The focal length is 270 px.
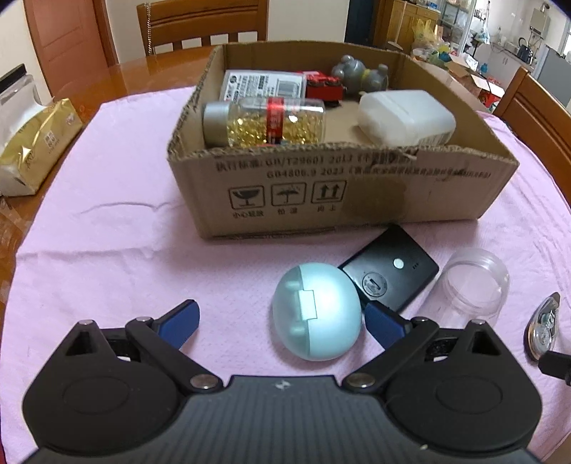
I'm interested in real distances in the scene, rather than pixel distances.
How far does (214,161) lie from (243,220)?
0.170 feet

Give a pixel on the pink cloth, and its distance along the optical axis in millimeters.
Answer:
(107, 232), 184 millimeters

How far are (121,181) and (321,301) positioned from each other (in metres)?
0.208

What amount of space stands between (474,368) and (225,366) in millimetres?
127

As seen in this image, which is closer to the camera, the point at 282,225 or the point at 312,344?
the point at 312,344

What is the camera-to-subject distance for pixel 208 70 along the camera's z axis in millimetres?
202

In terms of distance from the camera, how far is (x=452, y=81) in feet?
1.442

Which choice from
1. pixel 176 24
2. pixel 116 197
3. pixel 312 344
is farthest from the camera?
pixel 176 24

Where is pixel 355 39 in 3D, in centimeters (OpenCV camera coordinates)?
(106.0, -289.7, 292.9)

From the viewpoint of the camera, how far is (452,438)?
3.4cm

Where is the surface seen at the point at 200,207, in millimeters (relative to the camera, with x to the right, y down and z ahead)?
(-49, -20, 152)

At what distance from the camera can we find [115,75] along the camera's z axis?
0.389 metres

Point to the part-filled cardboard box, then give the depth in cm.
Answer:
[339, 189], 15.3 cm

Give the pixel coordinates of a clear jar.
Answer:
(476, 282)

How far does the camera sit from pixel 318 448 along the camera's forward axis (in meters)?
0.039

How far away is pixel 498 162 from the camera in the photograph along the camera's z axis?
138mm

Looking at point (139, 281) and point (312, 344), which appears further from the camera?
point (139, 281)

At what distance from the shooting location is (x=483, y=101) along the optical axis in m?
2.179

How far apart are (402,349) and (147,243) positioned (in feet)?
0.586

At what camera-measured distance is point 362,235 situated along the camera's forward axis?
0.191m

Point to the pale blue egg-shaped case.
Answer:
(316, 311)
